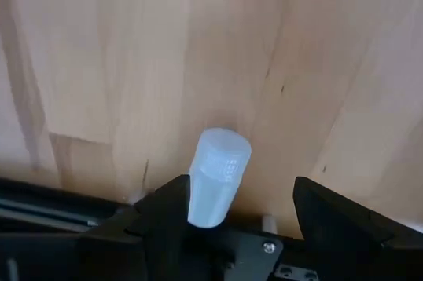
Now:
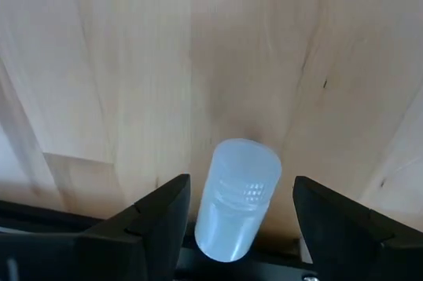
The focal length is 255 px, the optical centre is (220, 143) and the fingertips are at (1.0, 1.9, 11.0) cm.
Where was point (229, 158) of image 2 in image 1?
[213, 142]
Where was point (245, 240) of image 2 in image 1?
[223, 208]
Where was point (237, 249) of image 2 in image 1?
[216, 216]
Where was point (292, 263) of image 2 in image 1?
[256, 231]
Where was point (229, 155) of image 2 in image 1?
[213, 140]
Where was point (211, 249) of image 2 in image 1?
[194, 216]
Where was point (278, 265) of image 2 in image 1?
[245, 233]
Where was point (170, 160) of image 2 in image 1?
[160, 144]
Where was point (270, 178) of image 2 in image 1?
[241, 156]
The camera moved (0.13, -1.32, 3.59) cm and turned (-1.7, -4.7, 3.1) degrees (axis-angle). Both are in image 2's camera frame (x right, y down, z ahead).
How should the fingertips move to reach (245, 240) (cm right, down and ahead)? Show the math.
In image 1: (223, 208)
Lens distortion: small
Without the rotation = (223, 208) rotated by (1.7, 4.7, -3.1) degrees = (247, 199)
Disparity in y = 199 - 240 = -41 px
Pixels from centre = 199 - 143 = 56 px
Depth = (focal length × move down - pixels from centre × move ahead) / disparity = (255 × (-1.32) - 56 × 3.59) / (-41) = (-336.6 - 201.04) / (-41) = -537.64 / (-41) = 13.1 cm
Right of the camera = (x - centre x) × depth / focal length = (245 - 220) × 13.1 / 255 = 1.3 cm
Down from the camera = (y - centre y) × depth / focal length = (240 - 143) × 13.1 / 255 = 5.0 cm
From the fingertips = (right, down, depth) - fingertips = (1.3, 5.0, 13.1) - (1.0, 1.9, 11.0) = (0.3, 3.1, 2.1) cm
If I closed now, would that point be between the fingertips? no
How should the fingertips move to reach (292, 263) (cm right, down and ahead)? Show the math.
In image 1: (256, 231)
Lens distortion: small
Without the rotation = (256, 231) rotated by (1.7, 4.7, -3.1) degrees = (282, 221)
Disparity in y = 221 - 263 = -42 px
Pixels from centre = 221 - 143 = 78 px
Depth = (focal length × move down - pixels from centre × move ahead) / disparity = (255 × (-1.32) - 78 × 3.59) / (-42) = (-336.6 - 280.02) / (-42) = -616.62 / (-42) = 14.7 cm
Right of the camera = (x - centre x) × depth / focal length = (292 - 220) × 14.7 / 255 = 4.2 cm
Down from the camera = (y - centre y) × depth / focal length = (263 - 143) × 14.7 / 255 = 6.9 cm
From the fingertips = (right, down, depth) - fingertips = (4.2, 6.9, 14.7) - (1.0, 1.9, 11.0) = (3.2, 5.0, 3.7) cm
If I closed now, would that point be between the fingertips? no
